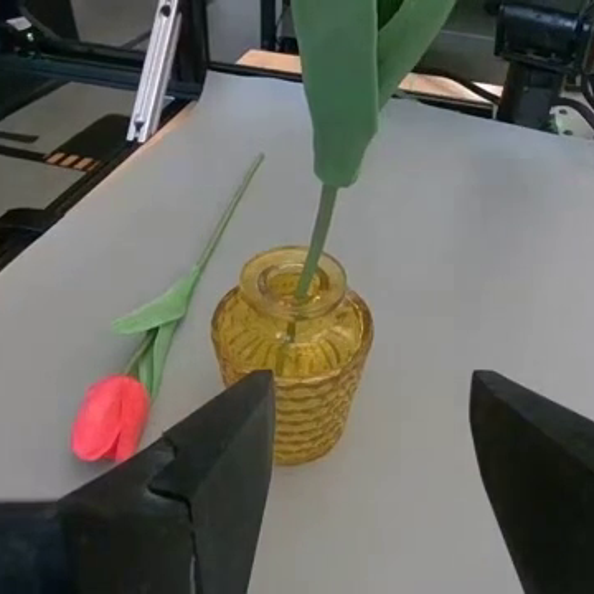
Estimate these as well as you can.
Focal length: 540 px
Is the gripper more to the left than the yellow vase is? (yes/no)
No.
